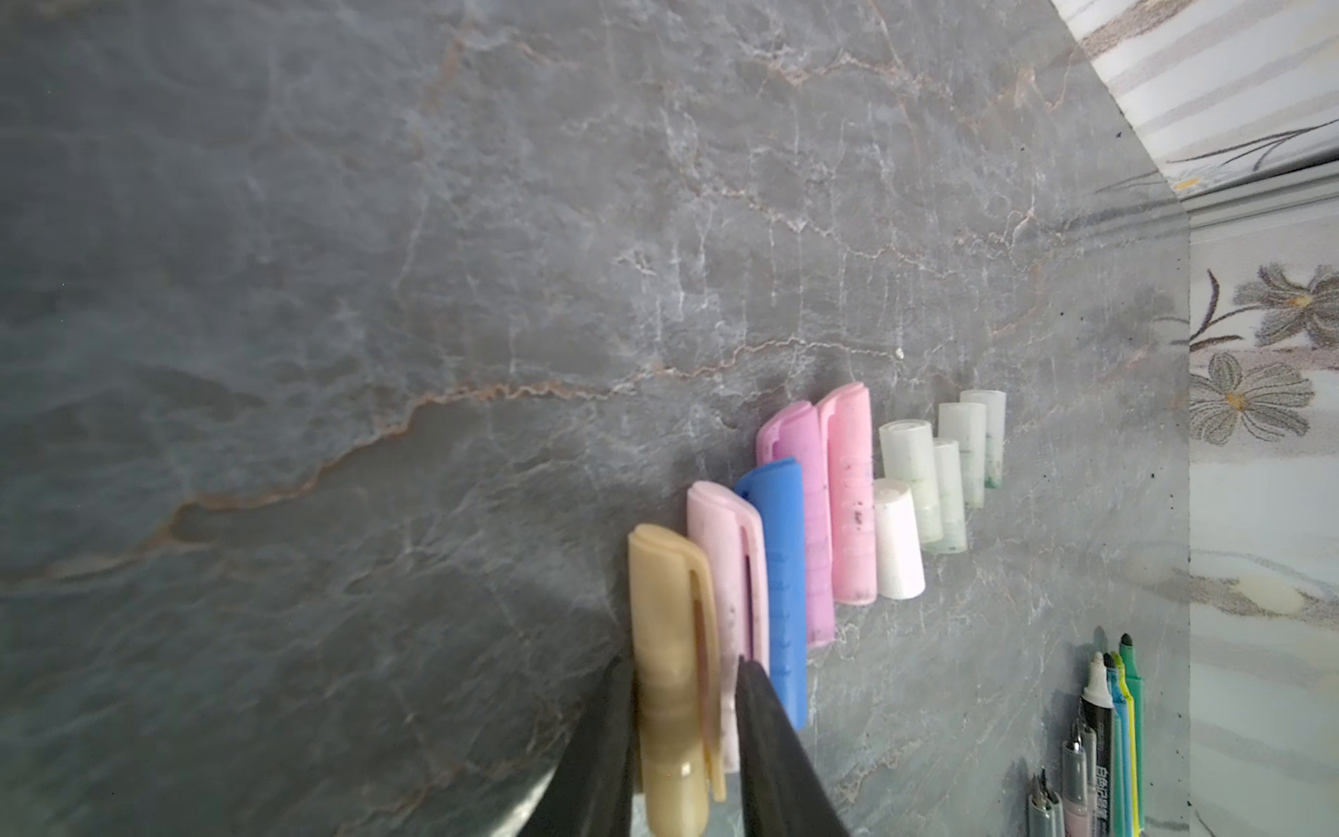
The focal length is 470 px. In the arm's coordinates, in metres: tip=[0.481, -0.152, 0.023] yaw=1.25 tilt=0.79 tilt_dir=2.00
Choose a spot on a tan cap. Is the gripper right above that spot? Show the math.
Tan cap: at (670, 616)
Spot straight below the gripper: (680, 684)
Offset right in the image: about -0.003 m
Offset up in the image: about 0.014 m
Image right, in the arm's axes = (cos(yaw), sin(yaw)) = (cos(1.25), sin(1.25)) = (0.315, 0.949)
Image up, in the arm's axes = (-sin(yaw), cos(yaw)) = (-0.949, 0.315)
Move = offset right * image right + offset up * image up = -0.003 * (0.315, 0.949) + 0.014 * (-0.949, 0.315) = (-0.014, 0.002) m
Goal = tip + move = (0.481, -0.152) + (-0.014, 0.002) = (0.467, -0.150) m
Distance to move = sqrt((-0.014)^2 + 0.002^2) = 0.014 m
Lined up (within 0.02 m)? 0.014 < 0.02, so yes
